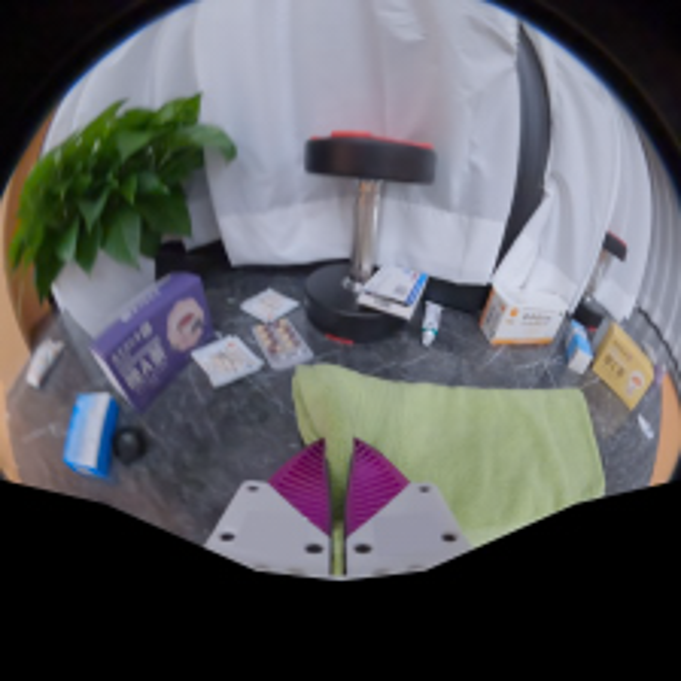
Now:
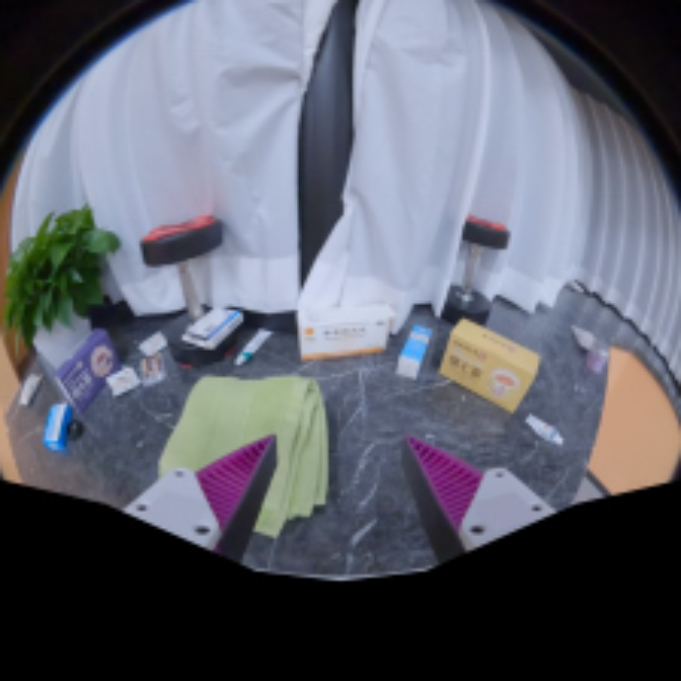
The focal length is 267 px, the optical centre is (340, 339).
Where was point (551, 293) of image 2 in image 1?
[629, 306]
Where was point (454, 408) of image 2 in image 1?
[608, 404]
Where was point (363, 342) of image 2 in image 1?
[543, 331]
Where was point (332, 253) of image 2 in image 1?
[533, 231]
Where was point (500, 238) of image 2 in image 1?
[622, 251]
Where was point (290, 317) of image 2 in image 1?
[474, 292]
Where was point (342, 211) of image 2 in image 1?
[543, 192]
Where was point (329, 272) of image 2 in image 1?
[526, 250]
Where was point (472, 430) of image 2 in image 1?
[619, 423]
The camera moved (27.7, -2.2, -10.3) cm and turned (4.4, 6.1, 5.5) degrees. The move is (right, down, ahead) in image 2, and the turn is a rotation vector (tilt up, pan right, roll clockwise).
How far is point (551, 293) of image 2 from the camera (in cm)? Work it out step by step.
Same point in image 1: (629, 306)
Lens distortion: too large to triangulate
Depth by eye ≈ 72.6 cm
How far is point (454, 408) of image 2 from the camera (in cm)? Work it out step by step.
Same point in image 1: (608, 404)
Lens distortion: too large to triangulate
Depth by eye ≈ 41.3 cm
